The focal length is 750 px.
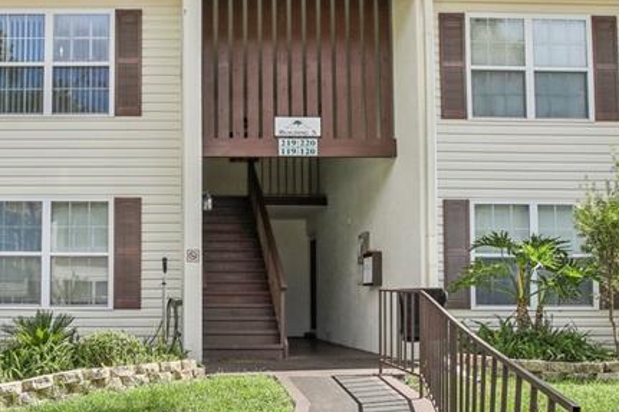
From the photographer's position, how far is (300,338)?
15442mm

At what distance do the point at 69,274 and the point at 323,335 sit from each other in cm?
616

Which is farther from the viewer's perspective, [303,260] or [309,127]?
[303,260]

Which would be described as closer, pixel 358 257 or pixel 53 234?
pixel 53 234

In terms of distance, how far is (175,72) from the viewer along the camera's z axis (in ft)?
35.9

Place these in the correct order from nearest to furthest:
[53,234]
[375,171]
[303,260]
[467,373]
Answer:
[467,373] < [53,234] < [375,171] < [303,260]

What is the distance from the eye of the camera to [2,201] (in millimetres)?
10295

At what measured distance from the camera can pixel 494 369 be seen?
175 inches

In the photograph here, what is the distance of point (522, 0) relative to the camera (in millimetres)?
11990

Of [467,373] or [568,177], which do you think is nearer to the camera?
[467,373]

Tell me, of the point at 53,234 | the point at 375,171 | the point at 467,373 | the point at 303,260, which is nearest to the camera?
the point at 467,373

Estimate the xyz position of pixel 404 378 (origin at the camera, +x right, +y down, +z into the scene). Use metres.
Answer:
(1.05, 1.98, 8.75)

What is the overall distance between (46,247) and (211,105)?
3239 millimetres

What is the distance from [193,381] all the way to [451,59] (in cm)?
624

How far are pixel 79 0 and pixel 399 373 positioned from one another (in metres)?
6.88

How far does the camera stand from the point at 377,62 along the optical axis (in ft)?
38.8

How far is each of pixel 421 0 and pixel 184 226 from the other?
14.8 ft

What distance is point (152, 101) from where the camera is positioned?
10.8 meters

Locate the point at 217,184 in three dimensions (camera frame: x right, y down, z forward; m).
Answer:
(-1.93, -0.44, 15.51)

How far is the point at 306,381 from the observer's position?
28.4 feet

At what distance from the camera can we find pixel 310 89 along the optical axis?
38.0 feet

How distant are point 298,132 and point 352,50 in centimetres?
155

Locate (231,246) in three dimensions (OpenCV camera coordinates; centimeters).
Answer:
(-141, 72, 1339)
